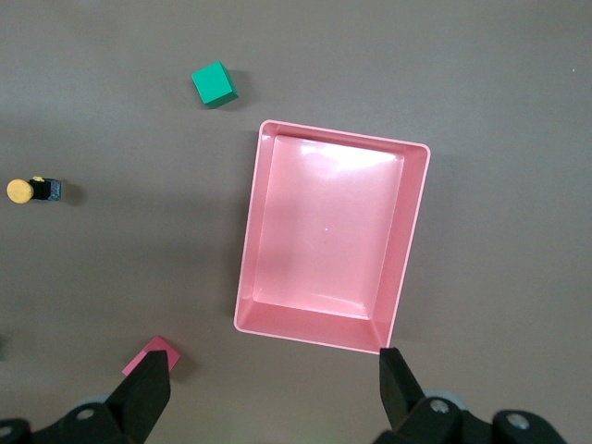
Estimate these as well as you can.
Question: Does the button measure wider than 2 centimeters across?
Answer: yes

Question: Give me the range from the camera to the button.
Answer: 54.2 centimeters

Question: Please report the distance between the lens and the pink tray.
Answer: 57.9 centimeters

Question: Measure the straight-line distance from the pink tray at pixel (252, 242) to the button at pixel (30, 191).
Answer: 34.7 centimeters

